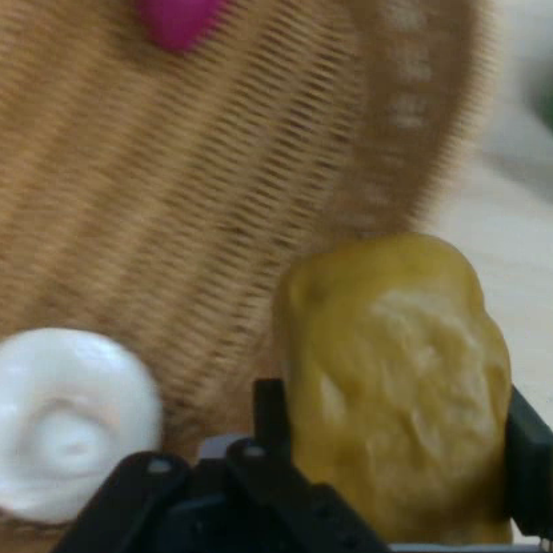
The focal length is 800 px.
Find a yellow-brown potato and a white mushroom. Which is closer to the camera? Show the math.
Yellow-brown potato: at (397, 375), depth: about 14.9 cm
White mushroom: at (56, 404), depth: about 31.4 cm
Compare the depths: 14.9 < 31.4
Closer: yellow-brown potato
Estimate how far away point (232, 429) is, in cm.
34.4
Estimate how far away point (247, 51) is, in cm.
37.6
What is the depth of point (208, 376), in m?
0.353
